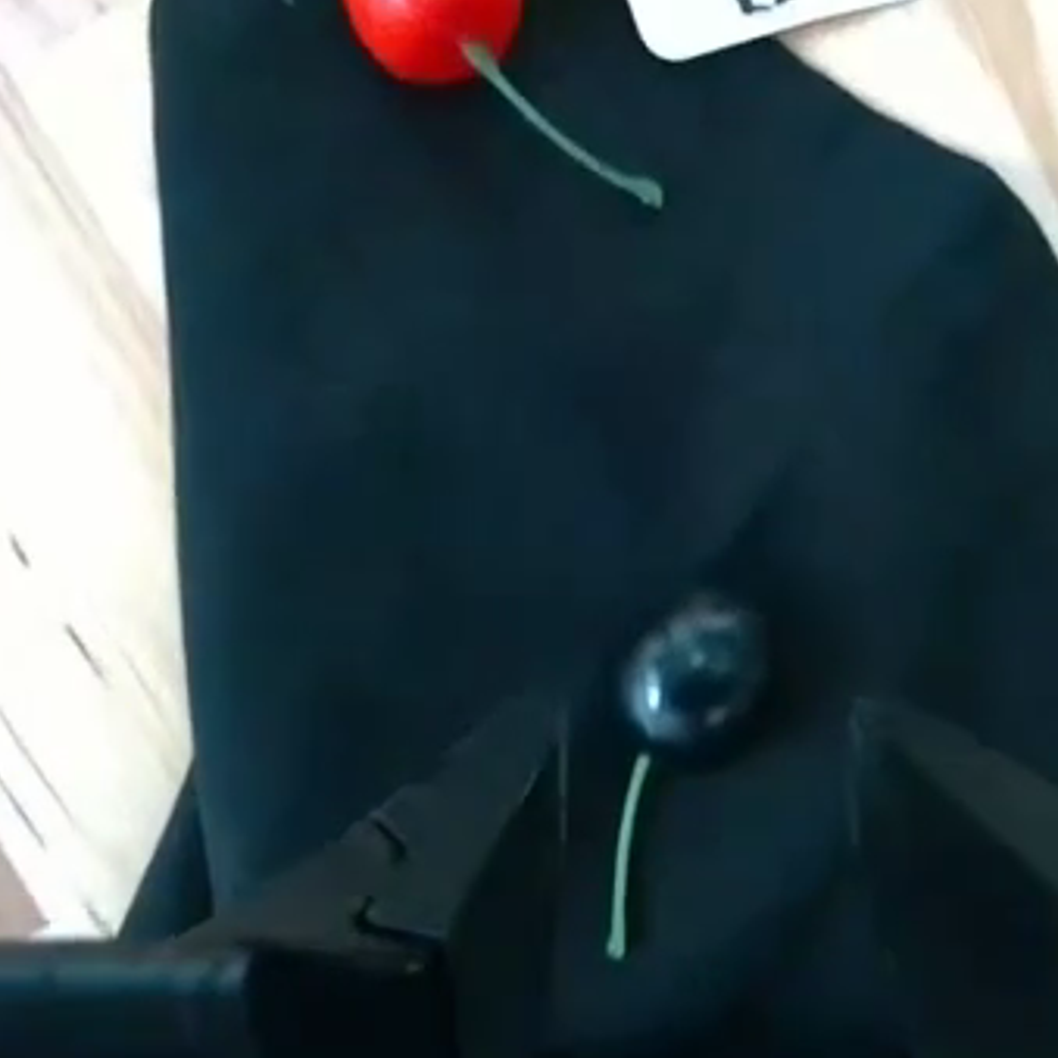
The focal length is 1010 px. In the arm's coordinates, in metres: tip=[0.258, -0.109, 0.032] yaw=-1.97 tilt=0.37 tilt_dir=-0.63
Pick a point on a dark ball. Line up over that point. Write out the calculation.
Dark ball: pixel (697, 666)
Going straight down, the gripper lands at: (690, 715)
Offset right in the image ≈ 0.001 m
Offset up in the image ≈ 0.007 m
Image right, in the arm's axes = (cos(yaw), sin(yaw)) = (cos(-1.97), sin(-1.97)) = (-0.389, -0.921)
Image up, in the arm's axes = (-sin(yaw), cos(yaw)) = (0.921, -0.389)
Move = offset right × image right + offset up × image up = 0.001 × (-0.389, -0.921) + 0.007 × (0.921, -0.389) = (0.006, -0.004) m
Target = tip + move = (0.258, -0.109) + (0.006, -0.004) = (0.264, -0.113) m
Distance to move = √(0.006² + (-0.004)²) = 0.007 m
Lined up already (within 0.02 m)? 0.007 < 0.02, so yes
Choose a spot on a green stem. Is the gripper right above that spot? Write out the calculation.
Green stem: pixel (641, 185)
Going straight down, the gripper lands at: (690, 715)
Offset right in the image ≈ -0.005 m
Offset up in the image ≈ 0.076 m
Image right, in the arm's axes = (cos(yaw), sin(yaw)) = (cos(-1.97), sin(-1.97)) = (-0.389, -0.921)
Image up, in the arm's axes = (-sin(yaw), cos(yaw)) = (0.921, -0.389)
Move = offset right × image right + offset up × image up = -0.005 × (-0.389, -0.921) + 0.076 × (0.921, -0.389) = (0.072, -0.025) m
Target = tip + move = (0.258, -0.109) + (0.072, -0.025) = (0.330, -0.134) m
Distance to move = √(0.072² + (-0.025)²) = 0.076 m
Lined up (within 0.02 m)? 0.076 ≥ 0.02, so no
